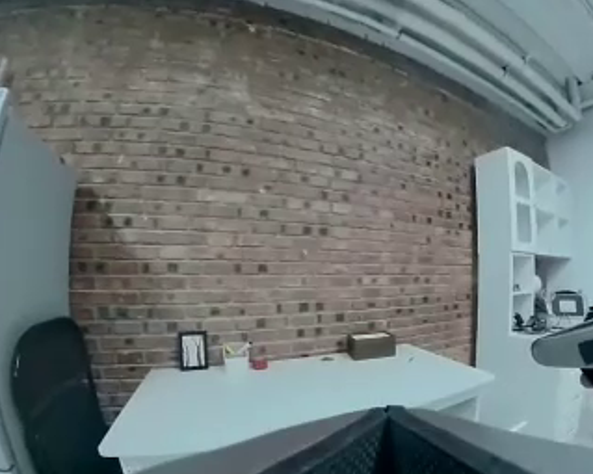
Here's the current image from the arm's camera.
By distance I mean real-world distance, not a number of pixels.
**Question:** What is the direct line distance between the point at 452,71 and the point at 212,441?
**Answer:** 2.25m

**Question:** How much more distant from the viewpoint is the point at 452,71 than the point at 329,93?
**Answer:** 0.21m

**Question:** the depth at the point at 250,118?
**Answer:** 1.26m

